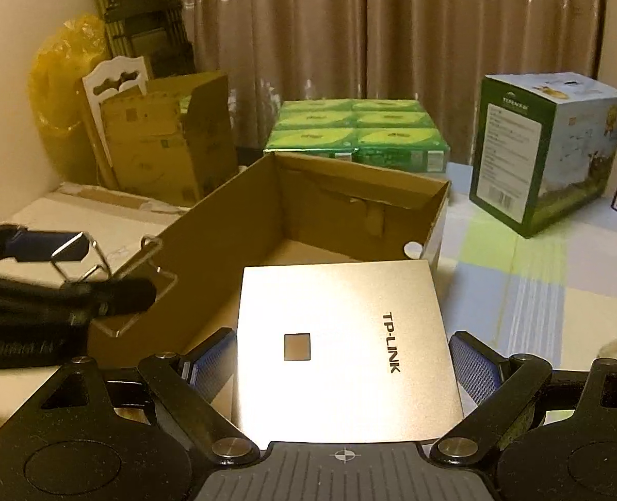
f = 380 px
the surface at [415, 86] further from lens than the surface at [208, 303]
Answer yes or no.
Yes

Depth of the surface at [277, 211] from the viewer? Use a full sentence.
Seen from the camera, the surface at [277, 211] lies at a depth of 48.4 centimeters.

Need depth of the surface at [591, 197] from the camera. Use a full sentence.
The distance between the lens and the surface at [591, 197] is 52.7 centimeters.

Give me the range from the camera to the surface at [409, 46]. Use a full sentence.
Along the camera's viewing axis, the surface at [409, 46] is 125.2 centimeters out.

What is the true 3D distance from the surface at [591, 197] to the surface at [509, 67]? Use a full sentence.
distance from the surface at [591, 197] to the surface at [509, 67] is roughly 85.2 centimeters

